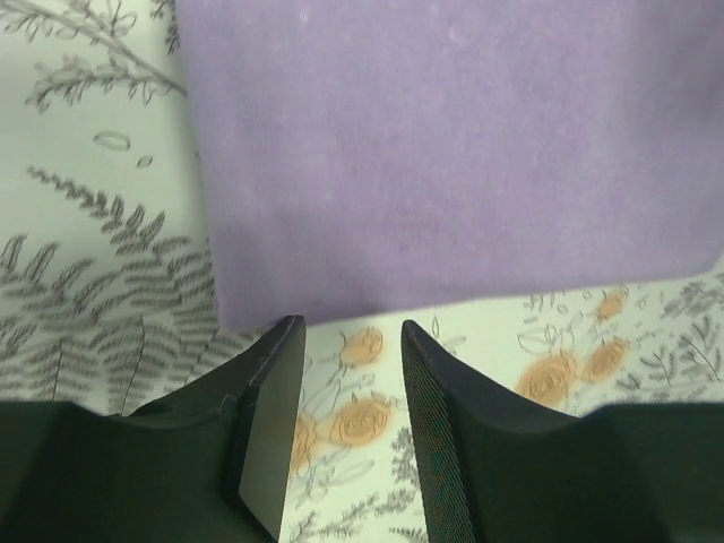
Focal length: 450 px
1. Estimate the straight-line distance from the gripper tips to the lavender fabric located at column 408, row 153.
63 mm
2. Estimate the straight-line distance from the gripper tips to the floral cloth located at column 109, row 327.
77 mm
